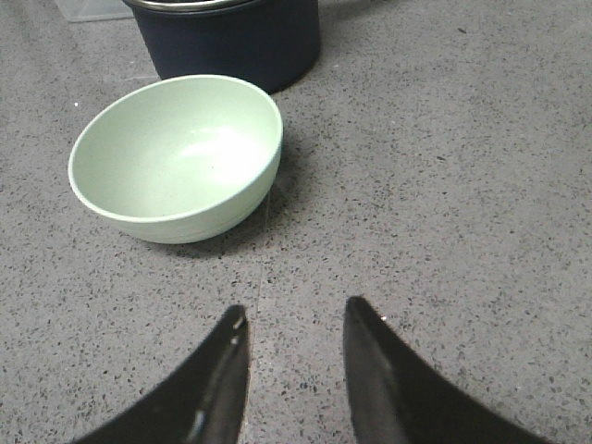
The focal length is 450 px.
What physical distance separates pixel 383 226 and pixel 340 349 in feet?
0.287

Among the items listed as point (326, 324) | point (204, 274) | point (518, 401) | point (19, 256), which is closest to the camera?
point (518, 401)

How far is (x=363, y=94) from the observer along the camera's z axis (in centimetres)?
38.6

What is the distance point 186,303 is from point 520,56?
34.2 cm

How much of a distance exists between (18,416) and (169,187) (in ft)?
0.557

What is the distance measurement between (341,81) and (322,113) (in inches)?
1.79

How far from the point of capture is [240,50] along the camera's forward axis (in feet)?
1.191

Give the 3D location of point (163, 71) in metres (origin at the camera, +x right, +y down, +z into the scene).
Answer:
(-0.115, -0.124, 0.407)

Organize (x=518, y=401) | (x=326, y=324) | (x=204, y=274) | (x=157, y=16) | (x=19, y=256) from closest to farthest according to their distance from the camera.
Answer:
(x=518, y=401) < (x=326, y=324) < (x=204, y=274) < (x=19, y=256) < (x=157, y=16)

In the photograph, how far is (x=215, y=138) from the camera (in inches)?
13.83

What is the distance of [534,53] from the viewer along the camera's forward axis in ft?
1.301

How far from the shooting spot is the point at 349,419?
22.3cm

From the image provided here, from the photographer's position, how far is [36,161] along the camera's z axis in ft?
1.245

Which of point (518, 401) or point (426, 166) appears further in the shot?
point (426, 166)

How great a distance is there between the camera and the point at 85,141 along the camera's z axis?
0.303 meters

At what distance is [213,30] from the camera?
1.140 ft

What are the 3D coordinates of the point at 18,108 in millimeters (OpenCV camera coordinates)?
(-260, -97, 434)

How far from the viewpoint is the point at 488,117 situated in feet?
1.150

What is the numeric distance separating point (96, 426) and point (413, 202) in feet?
0.741

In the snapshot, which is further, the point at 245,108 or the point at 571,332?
the point at 245,108

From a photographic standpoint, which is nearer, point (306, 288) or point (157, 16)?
point (306, 288)

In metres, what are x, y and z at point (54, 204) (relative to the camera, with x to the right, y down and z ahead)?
(-0.179, -0.005, 0.344)

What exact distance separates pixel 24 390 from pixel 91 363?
0.037m
